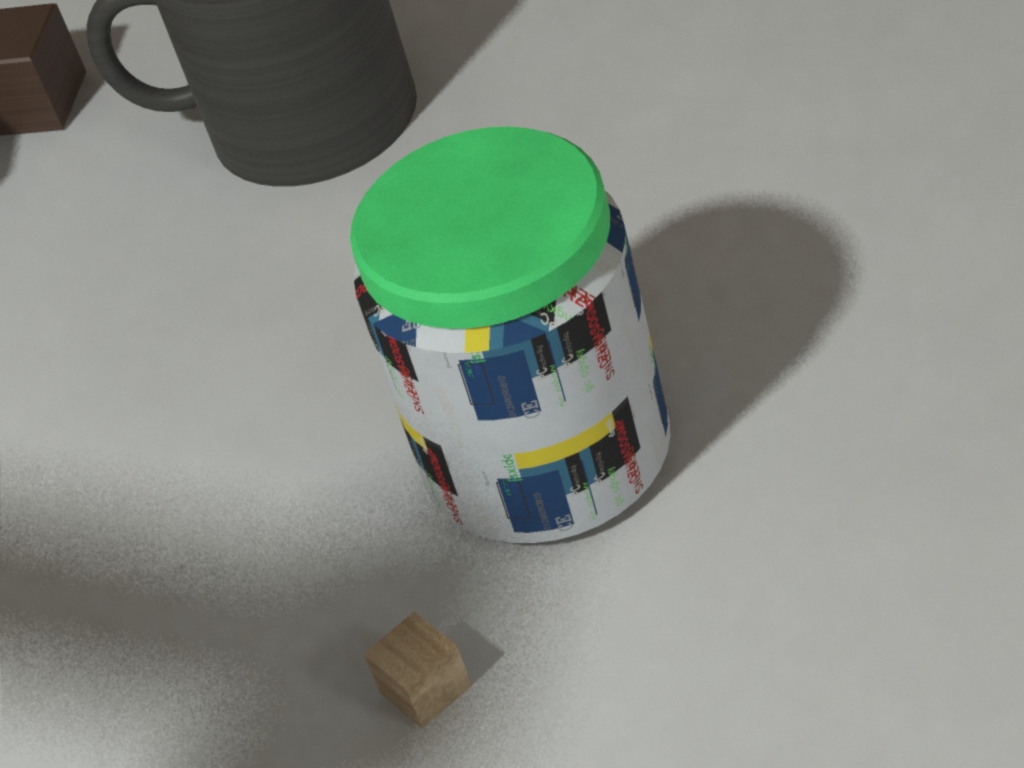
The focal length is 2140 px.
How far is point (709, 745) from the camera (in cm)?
65.6
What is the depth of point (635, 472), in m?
0.72
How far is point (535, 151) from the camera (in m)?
0.68
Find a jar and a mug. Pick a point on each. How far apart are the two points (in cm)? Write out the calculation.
Jar: at (511, 333), depth ≈ 65.3 cm
Mug: at (277, 81), depth ≈ 85.1 cm
Difference in the image plane ≈ 14.0 cm
Depth difference = 85.1 − 65.3 = 19.8 cm
Distance = √(difference in the image plane² + depth difference²) = √(14.0² + 19.8²) = 24.2 cm
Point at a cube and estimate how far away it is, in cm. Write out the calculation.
Pixel: (418, 669)
Edge pixels: (388, 633), (449, 704)
Apparent span = √((449 − 388)² + (704 − 633)²) = 94 px
Real span ≈ 3.0 cm
Distance from the camera = focal length × real span ÷ apparent span = 2140 × 3.0 ÷ 94 = 68.3 cm
